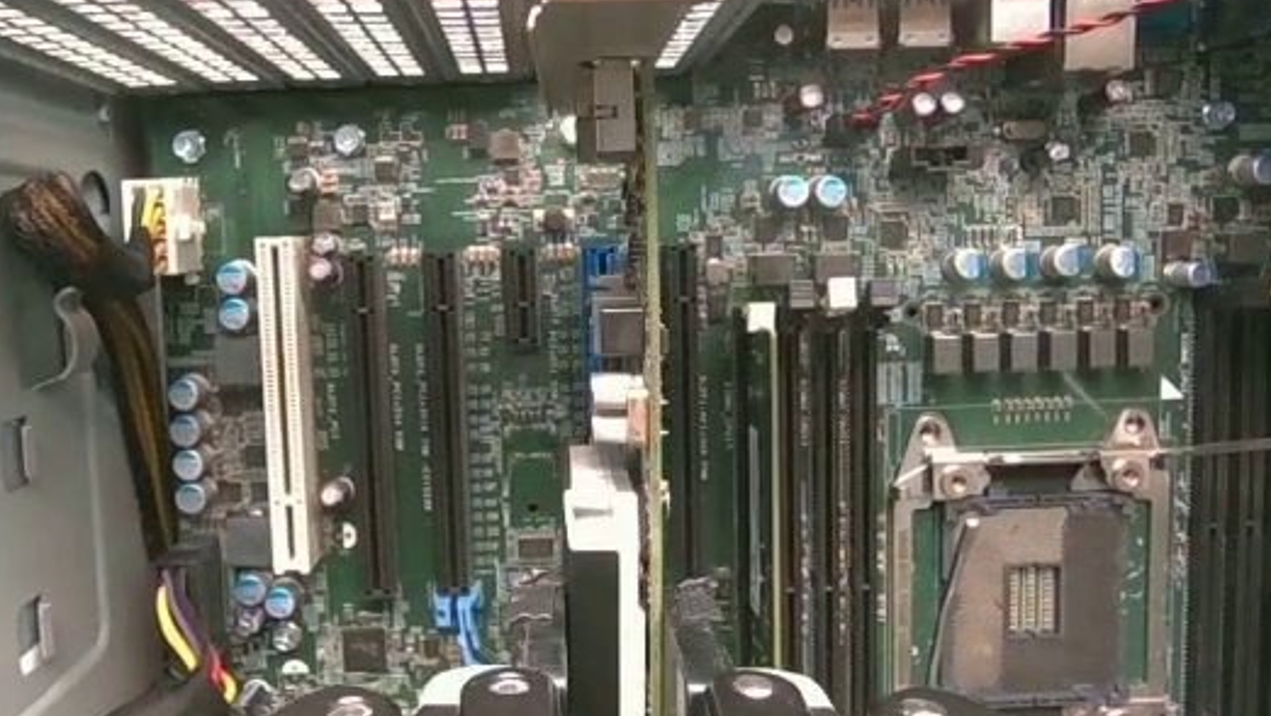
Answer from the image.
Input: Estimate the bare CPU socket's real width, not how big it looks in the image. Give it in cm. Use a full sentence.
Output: The width across the bare CPU socket works out to 7.7cm.
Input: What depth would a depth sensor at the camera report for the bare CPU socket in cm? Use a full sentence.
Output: The bare CPU socket appears at a camera distance of 26.1cm.
